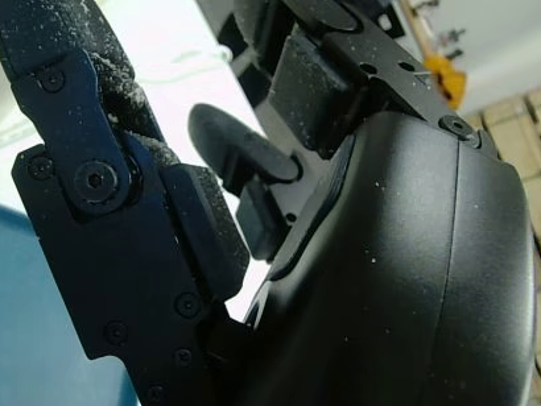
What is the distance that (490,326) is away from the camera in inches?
2.47

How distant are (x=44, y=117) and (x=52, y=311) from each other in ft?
0.747

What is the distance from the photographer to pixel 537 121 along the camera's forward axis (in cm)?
308.1

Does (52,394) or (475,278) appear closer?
(475,278)

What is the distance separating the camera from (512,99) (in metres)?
3.134

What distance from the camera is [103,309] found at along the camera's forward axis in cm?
7.3

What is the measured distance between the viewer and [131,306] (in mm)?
73

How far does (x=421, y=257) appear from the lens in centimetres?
6.5

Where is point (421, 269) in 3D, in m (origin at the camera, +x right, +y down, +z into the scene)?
(0.024, 0.011, 0.064)

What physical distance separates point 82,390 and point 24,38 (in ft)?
0.824

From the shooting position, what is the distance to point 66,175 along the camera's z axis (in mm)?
71

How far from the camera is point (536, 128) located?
3089mm

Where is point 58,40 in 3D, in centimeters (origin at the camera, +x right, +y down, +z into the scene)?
(-3.9, -3.0, 7.1)

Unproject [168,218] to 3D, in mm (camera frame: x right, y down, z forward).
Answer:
(-19, 3, 73)

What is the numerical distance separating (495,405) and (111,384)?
274 millimetres

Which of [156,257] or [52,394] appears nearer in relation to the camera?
[156,257]

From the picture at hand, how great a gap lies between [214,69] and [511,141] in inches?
129.18

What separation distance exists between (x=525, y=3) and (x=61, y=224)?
4.166 metres

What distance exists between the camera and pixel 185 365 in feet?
0.239

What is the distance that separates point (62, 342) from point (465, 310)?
0.264 meters

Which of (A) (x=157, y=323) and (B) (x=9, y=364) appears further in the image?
(B) (x=9, y=364)
